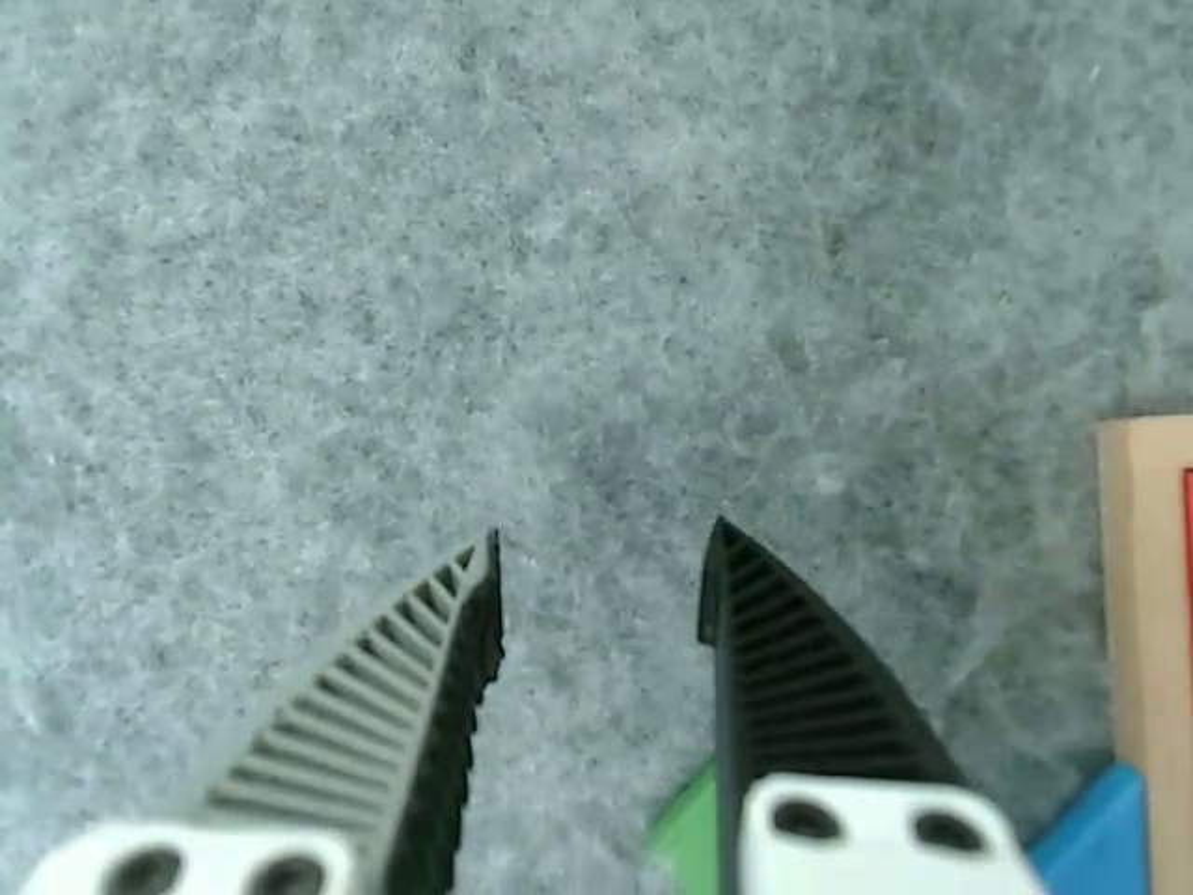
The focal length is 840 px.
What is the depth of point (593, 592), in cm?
15.2
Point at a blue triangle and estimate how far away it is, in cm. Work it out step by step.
Pixel: (1095, 849)
Opposite edges: (1054, 829), (1145, 829)
Size in the image = 1145 − 1054 = 91 px
Physical size ≈ 1.5 cm
Distance = focal length × physical size / size in the image = 840 × 1.5 / 91 = 13.8 cm
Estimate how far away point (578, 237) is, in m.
0.152
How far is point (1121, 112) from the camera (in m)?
0.144
